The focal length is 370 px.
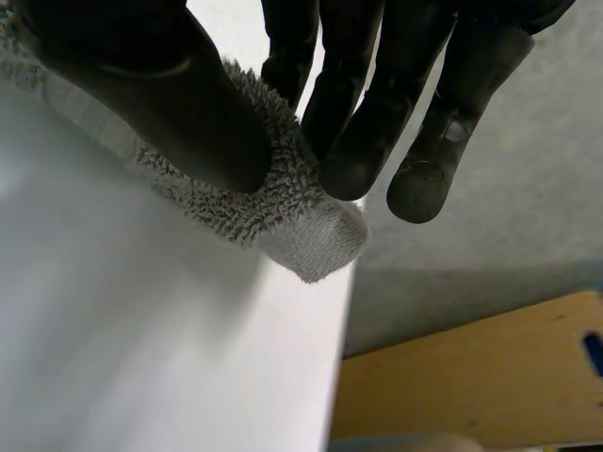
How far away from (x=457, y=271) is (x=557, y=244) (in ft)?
0.632

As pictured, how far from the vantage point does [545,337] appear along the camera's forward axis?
73.9 cm

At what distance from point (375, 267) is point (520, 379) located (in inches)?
13.88

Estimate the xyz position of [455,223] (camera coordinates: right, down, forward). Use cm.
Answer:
(31.4, 0.1, 73.8)

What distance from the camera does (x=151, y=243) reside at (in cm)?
18.3

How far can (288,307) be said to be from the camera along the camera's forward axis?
0.249 m

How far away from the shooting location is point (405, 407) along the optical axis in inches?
32.01

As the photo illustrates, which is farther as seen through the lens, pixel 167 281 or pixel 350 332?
pixel 350 332

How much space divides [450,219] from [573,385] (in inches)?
14.11

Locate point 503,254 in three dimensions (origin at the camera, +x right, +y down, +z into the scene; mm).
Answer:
(420, 65, 755)

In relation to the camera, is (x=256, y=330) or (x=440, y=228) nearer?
(x=256, y=330)

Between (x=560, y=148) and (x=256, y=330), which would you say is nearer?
(x=256, y=330)

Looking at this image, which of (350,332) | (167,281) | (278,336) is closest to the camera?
(167,281)

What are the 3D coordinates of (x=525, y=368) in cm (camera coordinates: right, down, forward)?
(44.5, 28.6, 72.1)

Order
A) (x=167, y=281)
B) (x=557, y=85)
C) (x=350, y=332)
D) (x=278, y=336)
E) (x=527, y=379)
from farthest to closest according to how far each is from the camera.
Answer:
(x=350, y=332) → (x=527, y=379) → (x=557, y=85) → (x=278, y=336) → (x=167, y=281)

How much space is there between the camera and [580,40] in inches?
20.34

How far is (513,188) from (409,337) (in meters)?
0.484

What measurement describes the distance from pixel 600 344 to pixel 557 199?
28.1cm

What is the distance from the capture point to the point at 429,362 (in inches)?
33.90

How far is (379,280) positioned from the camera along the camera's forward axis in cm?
87.6

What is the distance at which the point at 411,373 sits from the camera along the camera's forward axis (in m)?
0.868

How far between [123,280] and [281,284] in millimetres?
106

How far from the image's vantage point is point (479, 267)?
2.587ft
